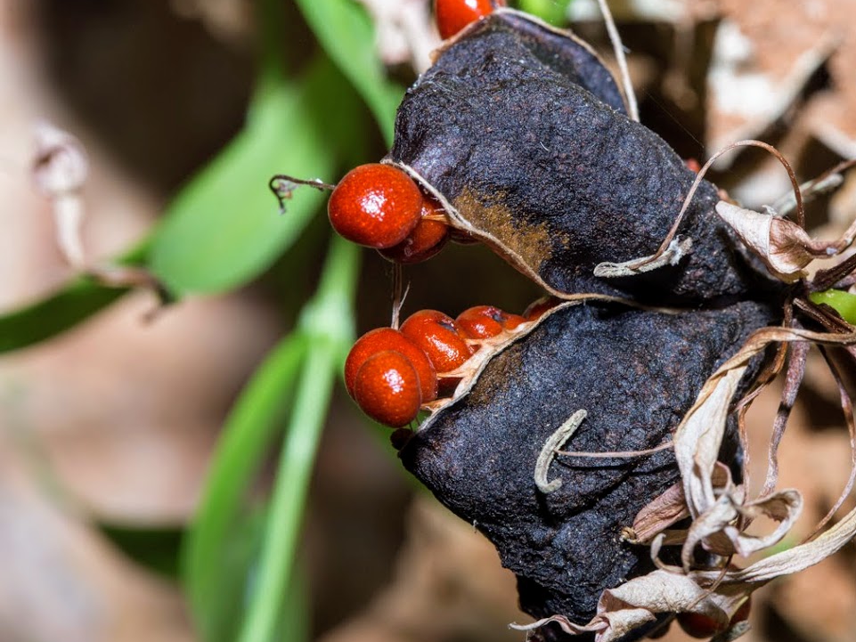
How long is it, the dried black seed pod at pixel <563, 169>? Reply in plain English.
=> I'd say 1.0 inches.
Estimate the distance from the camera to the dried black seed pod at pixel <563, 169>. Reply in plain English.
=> I'd estimate 4.1 inches.
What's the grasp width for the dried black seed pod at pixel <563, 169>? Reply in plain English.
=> Somewhere near 0.5 inches.
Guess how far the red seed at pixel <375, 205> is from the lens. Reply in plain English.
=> Approximately 3.8 inches.
